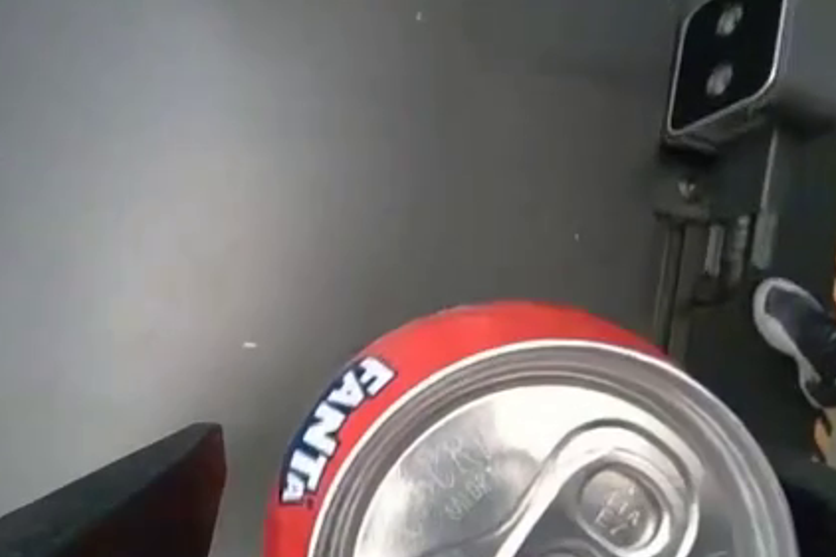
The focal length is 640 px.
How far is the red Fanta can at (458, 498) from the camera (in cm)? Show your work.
Real size ≈ 5.6 cm
Endpoints: (272, 498), (783, 498)
Size in pixels = 783 - 272 = 511 px
Depth = focal length * real size / size in pixels = 640 * 5.6 / 511 = 7.0 cm
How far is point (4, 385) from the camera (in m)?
0.18
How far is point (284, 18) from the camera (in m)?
0.19
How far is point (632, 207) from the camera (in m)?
0.21
